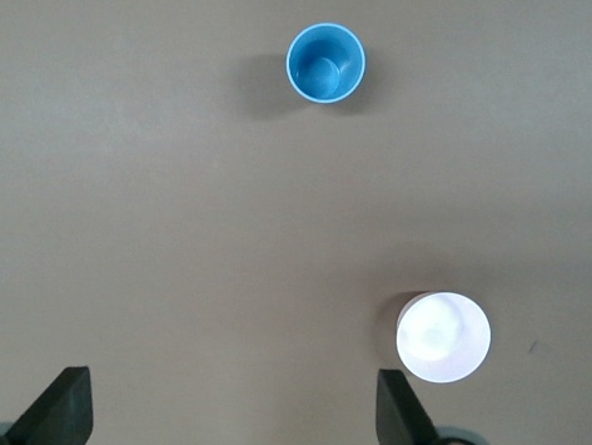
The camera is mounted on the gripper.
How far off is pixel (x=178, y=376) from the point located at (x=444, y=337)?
360 mm
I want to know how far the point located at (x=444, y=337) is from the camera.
650 mm
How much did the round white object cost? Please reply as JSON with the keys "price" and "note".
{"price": null, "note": "The photo can't show what it cost."}
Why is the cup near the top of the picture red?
It isn't red; it's blue.
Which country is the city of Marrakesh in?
Morocco
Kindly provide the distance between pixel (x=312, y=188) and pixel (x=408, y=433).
519 mm
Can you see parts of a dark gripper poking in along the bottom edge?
Yes, two dark fingers.
